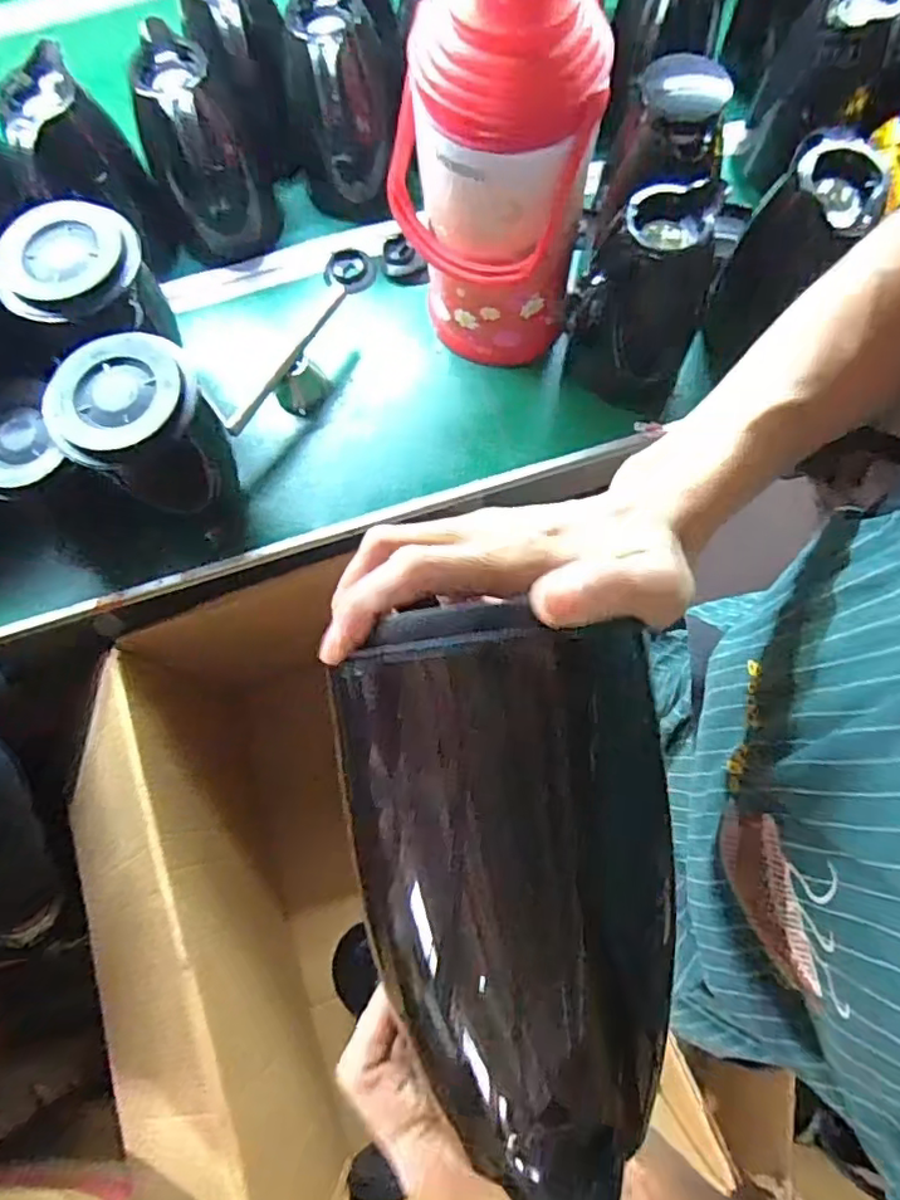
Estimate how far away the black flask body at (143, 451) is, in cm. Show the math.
Edges: (45, 388), (242, 521)
Physical size ≈ 22.7 cm
Size in pixels = √((242 - 45)² + (521 - 388)²) = 238 px
Focal length ≈ 700 px
Distance from the camera = focal length × physical size / size in pixels = 700 × 22.7 / 238 = 66.8 cm
